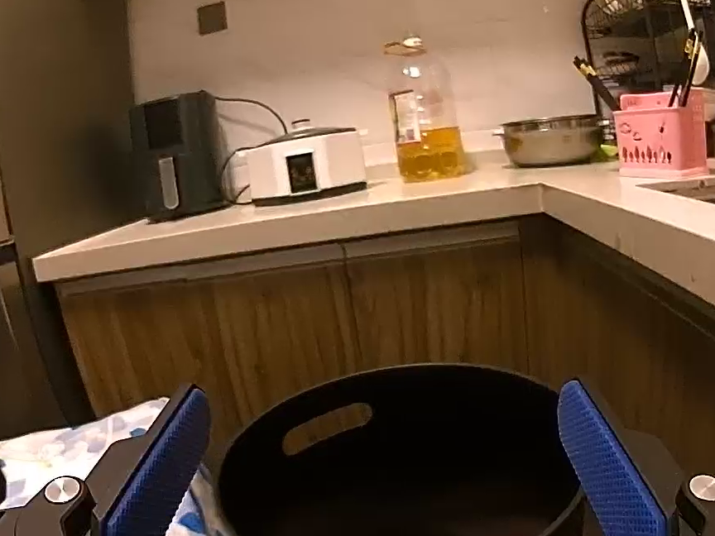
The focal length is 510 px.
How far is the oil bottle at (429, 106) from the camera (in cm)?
118.7
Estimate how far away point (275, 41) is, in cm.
130.1
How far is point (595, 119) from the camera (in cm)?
108.3
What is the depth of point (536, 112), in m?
1.317
